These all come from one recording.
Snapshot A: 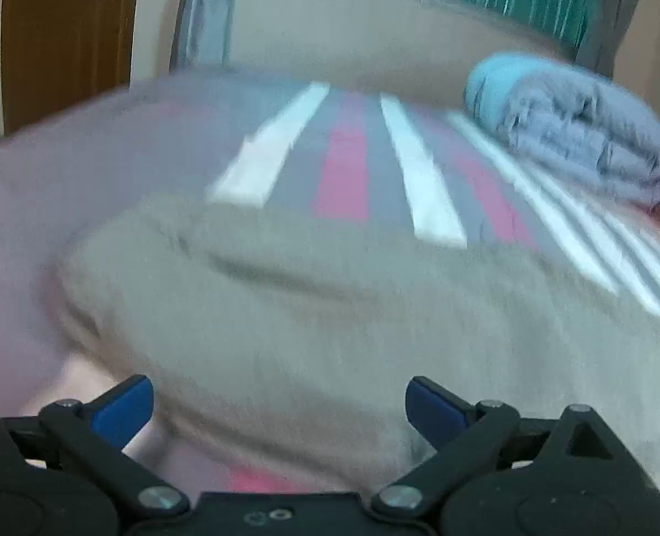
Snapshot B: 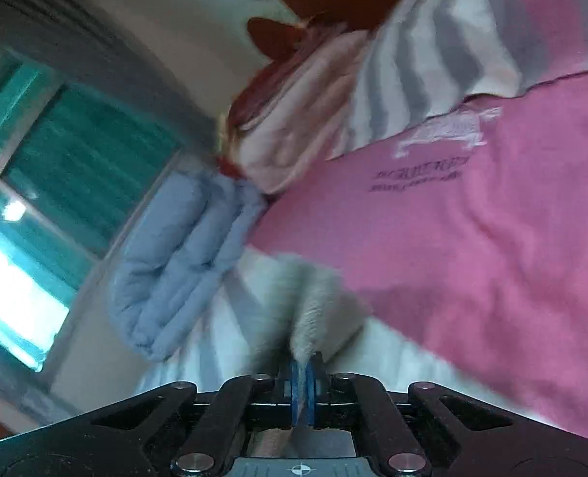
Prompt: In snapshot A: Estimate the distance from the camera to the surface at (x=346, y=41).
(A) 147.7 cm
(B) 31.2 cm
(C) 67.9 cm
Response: (A)

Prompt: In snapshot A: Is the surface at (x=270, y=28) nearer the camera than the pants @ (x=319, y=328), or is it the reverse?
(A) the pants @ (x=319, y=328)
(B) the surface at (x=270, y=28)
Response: (A)

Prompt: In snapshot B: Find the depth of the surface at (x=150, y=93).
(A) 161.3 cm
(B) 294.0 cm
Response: (A)

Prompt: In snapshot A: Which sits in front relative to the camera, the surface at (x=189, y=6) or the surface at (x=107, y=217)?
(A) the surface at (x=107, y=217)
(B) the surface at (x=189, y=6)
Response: (A)

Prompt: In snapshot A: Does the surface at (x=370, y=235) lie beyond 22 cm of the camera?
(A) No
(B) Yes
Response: (B)

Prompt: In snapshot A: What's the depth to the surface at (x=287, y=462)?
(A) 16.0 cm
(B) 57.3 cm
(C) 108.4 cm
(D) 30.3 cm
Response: (A)

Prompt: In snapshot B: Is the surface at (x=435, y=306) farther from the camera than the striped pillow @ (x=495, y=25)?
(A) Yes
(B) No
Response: (B)

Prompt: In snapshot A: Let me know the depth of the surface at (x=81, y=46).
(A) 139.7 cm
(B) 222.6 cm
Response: (A)

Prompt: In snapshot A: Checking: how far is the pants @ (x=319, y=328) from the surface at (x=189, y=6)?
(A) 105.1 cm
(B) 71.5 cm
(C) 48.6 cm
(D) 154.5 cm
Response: (D)

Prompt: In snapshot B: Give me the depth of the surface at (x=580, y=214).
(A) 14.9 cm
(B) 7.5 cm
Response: (A)

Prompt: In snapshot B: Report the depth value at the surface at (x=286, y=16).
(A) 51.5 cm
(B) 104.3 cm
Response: (B)

